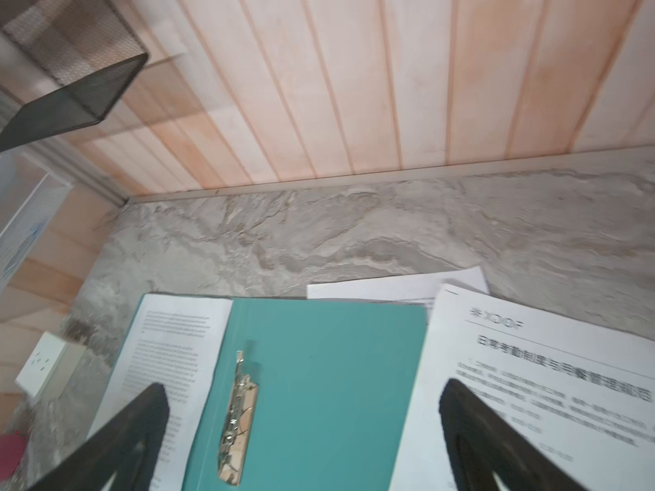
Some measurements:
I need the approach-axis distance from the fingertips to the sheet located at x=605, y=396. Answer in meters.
Approximately 0.086 m.
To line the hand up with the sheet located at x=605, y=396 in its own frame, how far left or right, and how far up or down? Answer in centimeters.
The alignment correction needed for the sheet located at x=605, y=396 in the gripper's frame is 25.9 cm right and 12.4 cm down.
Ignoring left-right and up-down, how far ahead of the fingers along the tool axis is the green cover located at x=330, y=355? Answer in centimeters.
About 17.5 cm, forward only.
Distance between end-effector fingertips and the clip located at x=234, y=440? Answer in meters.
It measures 0.296 m.
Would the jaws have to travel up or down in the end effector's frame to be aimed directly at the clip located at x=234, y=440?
In the end effector's frame, pointing straight at the clip located at x=234, y=440 requires the gripper to move down.
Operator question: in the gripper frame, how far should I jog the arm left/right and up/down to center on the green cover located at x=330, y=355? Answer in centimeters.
The alignment correction needed for the green cover located at x=330, y=355 in the end effector's frame is 4.0 cm right and 17.6 cm down.
